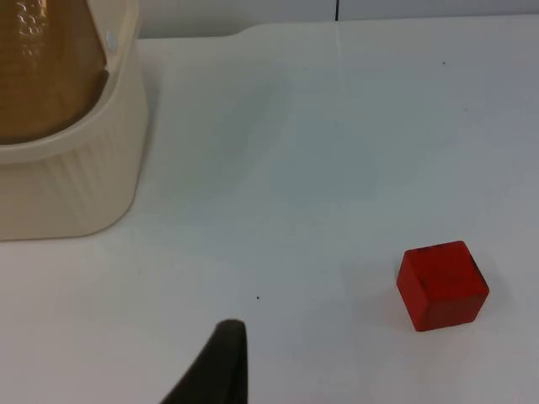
Could you tell me whether the red block would fit into a gap 0.04 meters wide? -> No.
Let me check the distance from the box at (72, 180) to the red block at (442, 285). Tell me briefly. -> 0.300 meters
